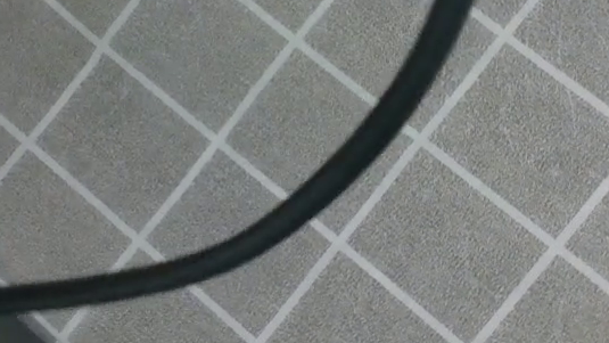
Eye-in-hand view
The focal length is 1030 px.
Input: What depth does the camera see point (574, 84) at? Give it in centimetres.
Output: Depth: 29.2 cm.
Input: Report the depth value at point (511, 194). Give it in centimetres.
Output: Roughly 29.5 cm.
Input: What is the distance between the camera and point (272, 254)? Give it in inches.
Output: Close to 12.2 in.
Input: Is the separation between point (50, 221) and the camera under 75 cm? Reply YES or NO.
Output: YES
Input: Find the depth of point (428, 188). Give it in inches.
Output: 11.8 in.
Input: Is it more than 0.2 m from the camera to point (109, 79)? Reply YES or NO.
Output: YES
